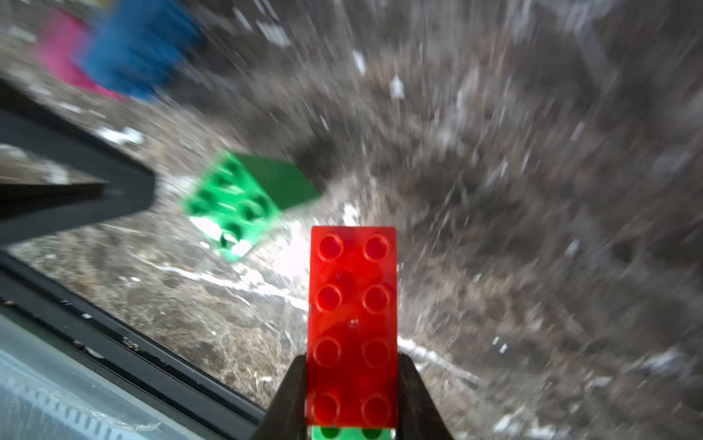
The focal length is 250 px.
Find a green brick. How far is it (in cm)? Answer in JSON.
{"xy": [250, 188], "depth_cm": 9.9}
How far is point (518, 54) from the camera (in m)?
0.144
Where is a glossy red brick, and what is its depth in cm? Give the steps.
Position in the image: (352, 323)
Endpoints: (308, 327), (396, 327)
Size in pixels = 396 - 308 = 88 px
Actual size ≈ 2.9 cm
Depth = focal length * actual size / size in pixels = 250 * 2.9 / 88 = 8.2 cm
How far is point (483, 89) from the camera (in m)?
0.149
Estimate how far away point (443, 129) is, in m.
0.156
